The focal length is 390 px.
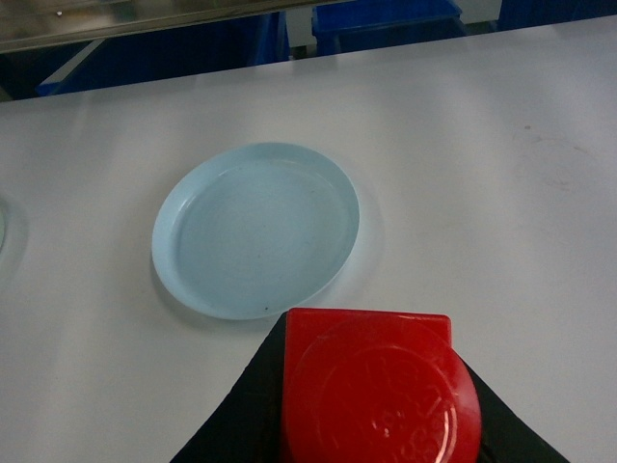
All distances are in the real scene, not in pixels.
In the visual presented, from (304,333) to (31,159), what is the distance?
0.505 m

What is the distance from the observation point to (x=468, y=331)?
28.2cm

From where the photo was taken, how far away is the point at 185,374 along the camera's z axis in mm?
287

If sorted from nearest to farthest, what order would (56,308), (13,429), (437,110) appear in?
(13,429)
(56,308)
(437,110)

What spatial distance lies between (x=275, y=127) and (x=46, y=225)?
25.6 centimetres

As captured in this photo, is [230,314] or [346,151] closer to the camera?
[230,314]

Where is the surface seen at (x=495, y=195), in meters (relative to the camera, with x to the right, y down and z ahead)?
(0.160, -0.040, 0.346)

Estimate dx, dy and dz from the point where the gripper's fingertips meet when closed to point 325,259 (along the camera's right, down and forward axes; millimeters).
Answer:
(-3, -6, 221)

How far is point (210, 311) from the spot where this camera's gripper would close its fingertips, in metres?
0.219

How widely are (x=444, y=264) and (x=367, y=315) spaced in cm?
26.0

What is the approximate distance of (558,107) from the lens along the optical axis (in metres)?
0.398

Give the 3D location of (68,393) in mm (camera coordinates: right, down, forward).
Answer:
(-191, 118, 290)

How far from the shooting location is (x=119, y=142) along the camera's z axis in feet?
1.445

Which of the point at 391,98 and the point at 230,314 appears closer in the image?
the point at 230,314

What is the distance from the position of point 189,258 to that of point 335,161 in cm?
16.9

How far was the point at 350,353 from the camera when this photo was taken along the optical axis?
0.064 metres

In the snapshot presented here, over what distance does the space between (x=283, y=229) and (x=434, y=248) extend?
0.430 ft

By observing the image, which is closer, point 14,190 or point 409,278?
point 409,278

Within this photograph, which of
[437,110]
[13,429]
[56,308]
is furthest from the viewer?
[437,110]

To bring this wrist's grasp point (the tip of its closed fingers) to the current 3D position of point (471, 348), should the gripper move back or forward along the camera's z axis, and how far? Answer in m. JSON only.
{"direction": "forward", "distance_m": 0.174}

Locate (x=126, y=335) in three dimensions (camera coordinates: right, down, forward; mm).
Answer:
(-156, 78, 310)

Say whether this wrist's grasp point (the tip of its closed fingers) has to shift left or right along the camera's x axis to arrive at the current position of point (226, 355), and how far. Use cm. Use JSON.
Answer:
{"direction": "left", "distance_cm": 7.9}

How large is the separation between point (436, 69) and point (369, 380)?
0.469 metres

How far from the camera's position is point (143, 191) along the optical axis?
0.394m

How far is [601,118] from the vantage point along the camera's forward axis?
1.257 feet

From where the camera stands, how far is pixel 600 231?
0.315 m

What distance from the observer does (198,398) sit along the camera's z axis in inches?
10.91
